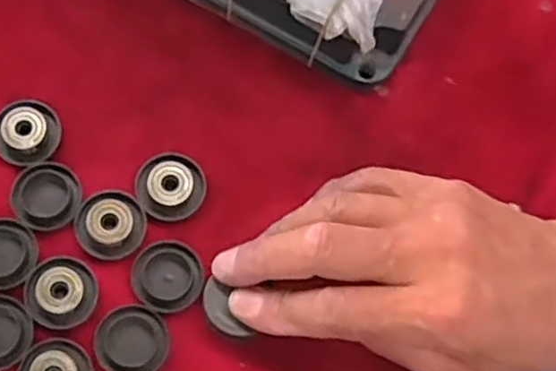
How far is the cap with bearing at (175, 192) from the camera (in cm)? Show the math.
Edge pixels: (135, 188), (207, 188)
Physical size ≈ 3.4 cm
Size in the image = 207 - 135 = 72 px
Focal length ≈ 690 px
Depth = focal length * physical size / size in the image = 690 * 3.4 / 72 = 32.6 cm
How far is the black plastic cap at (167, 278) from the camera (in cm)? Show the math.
Edge pixels: (130, 278), (204, 278)
Physical size ≈ 3.4 cm
Size in the image = 204 - 130 = 74 px
Depth = focal length * physical size / size in the image = 690 * 3.4 / 74 = 31.7 cm
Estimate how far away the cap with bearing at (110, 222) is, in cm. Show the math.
Edge pixels: (74, 225), (147, 225)
Physical size ≈ 3.4 cm
Size in the image = 147 - 74 = 73 px
Depth = focal length * physical size / size in the image = 690 * 3.4 / 73 = 32.1 cm
